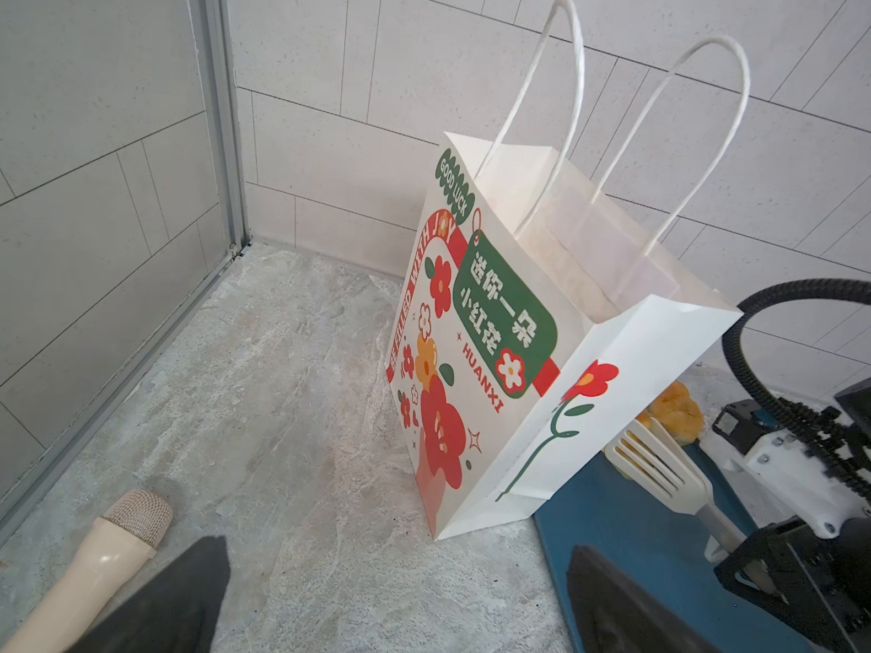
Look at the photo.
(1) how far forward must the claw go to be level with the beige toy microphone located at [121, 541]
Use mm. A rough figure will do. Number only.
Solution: 130
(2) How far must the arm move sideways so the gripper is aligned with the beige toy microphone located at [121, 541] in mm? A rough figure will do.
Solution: left: 209
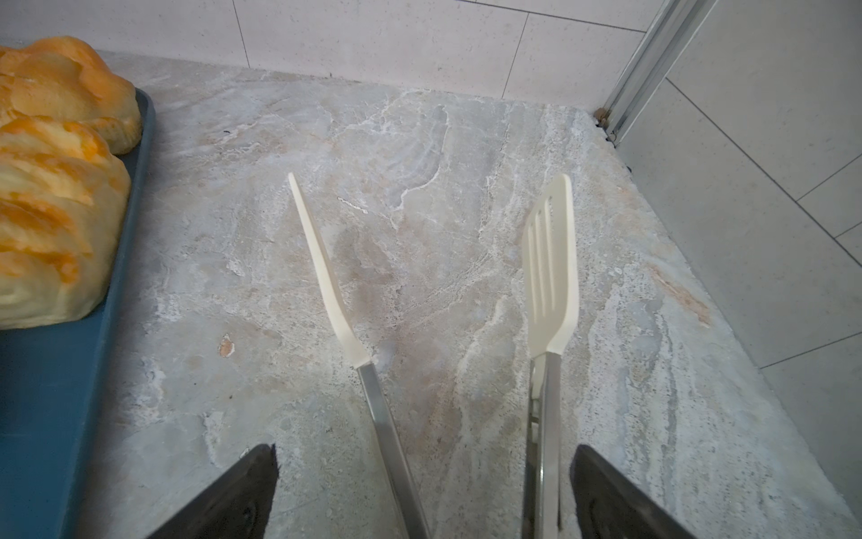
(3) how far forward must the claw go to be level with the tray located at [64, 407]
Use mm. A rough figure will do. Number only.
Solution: 40
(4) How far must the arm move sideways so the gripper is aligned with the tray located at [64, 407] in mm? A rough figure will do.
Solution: left: 156
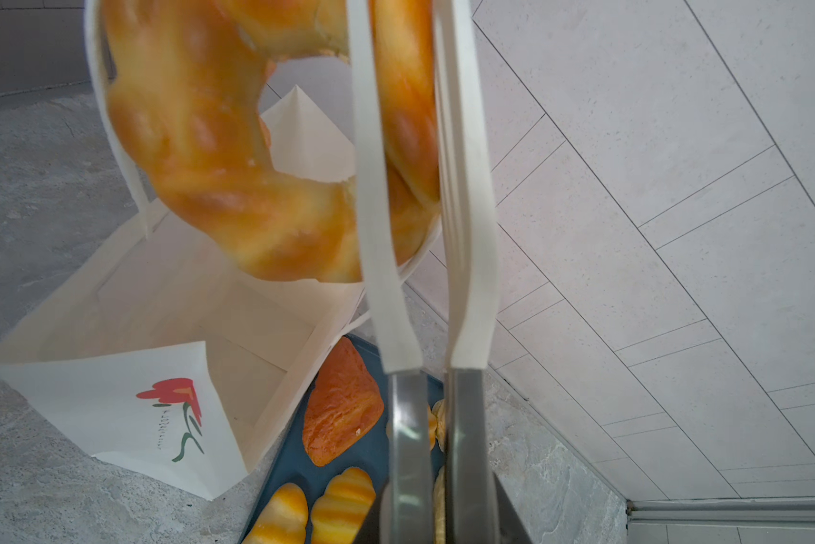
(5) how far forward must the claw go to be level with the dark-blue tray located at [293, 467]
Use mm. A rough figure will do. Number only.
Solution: 187
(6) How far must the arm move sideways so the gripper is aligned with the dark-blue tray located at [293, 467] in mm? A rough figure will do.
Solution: left: 154
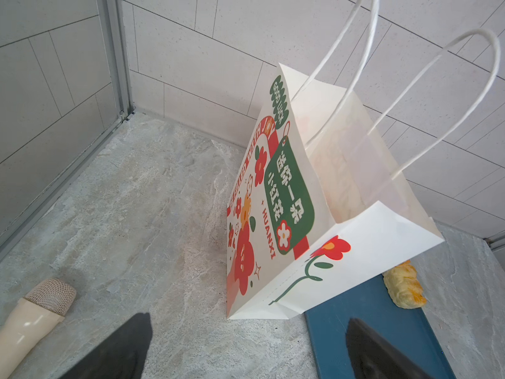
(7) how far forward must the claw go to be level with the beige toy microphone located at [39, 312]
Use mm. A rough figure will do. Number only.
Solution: 111
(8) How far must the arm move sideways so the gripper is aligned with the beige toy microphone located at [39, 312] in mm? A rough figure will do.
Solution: left: 246
